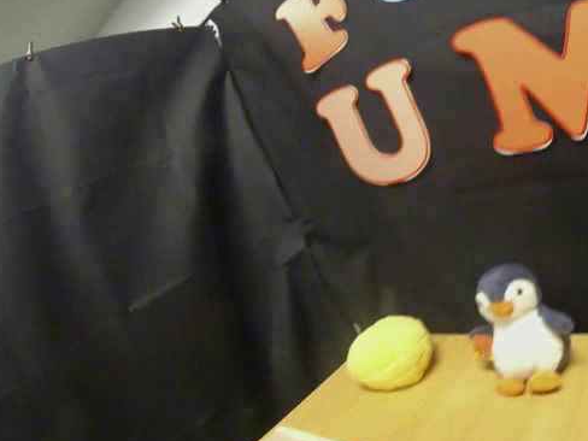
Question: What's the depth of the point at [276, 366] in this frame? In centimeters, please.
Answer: 114.3 cm.

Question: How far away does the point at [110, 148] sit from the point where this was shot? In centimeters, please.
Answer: Depth: 101.1 cm.

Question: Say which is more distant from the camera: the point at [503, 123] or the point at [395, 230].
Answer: The more distant is the point at [395, 230].

